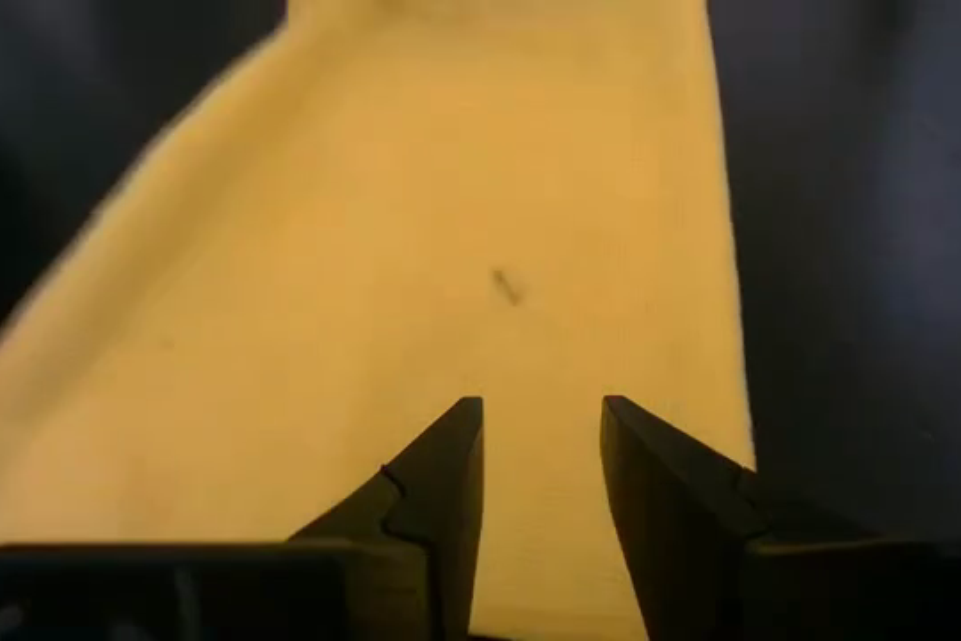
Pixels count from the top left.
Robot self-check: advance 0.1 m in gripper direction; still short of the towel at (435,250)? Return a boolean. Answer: False
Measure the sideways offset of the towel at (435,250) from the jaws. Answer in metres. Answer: Left 0.029 m
